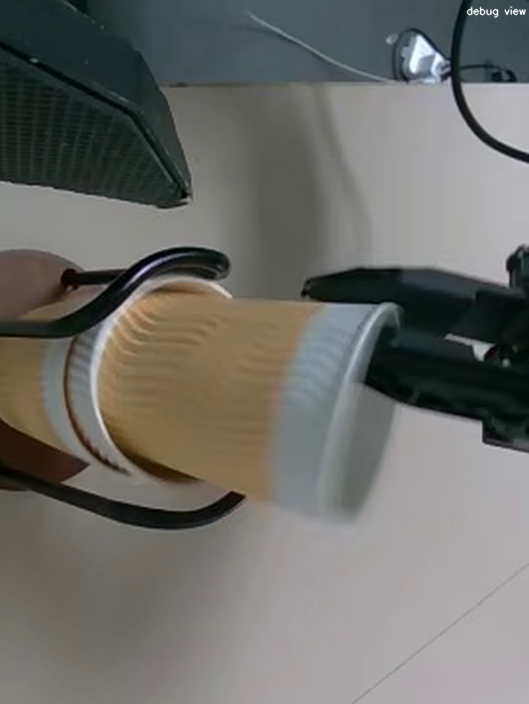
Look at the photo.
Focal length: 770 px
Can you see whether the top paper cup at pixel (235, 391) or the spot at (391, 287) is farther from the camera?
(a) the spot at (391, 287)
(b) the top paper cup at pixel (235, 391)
(a) the spot at (391, 287)
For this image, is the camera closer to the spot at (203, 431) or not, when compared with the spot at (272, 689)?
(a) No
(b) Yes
(b) Yes
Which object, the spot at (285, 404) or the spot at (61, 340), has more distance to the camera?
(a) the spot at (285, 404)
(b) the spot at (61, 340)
(b) the spot at (61, 340)
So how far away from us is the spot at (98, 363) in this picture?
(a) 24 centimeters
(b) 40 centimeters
(a) 24 centimeters
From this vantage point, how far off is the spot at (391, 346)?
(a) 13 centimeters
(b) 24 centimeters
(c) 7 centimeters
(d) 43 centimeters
(b) 24 centimeters
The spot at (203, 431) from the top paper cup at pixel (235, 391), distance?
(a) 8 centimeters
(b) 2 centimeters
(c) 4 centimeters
(b) 2 centimeters
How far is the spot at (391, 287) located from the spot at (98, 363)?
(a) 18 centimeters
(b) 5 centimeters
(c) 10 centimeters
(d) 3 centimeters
(c) 10 centimeters
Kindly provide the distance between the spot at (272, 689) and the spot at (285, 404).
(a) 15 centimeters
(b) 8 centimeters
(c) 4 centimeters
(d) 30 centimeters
(d) 30 centimeters
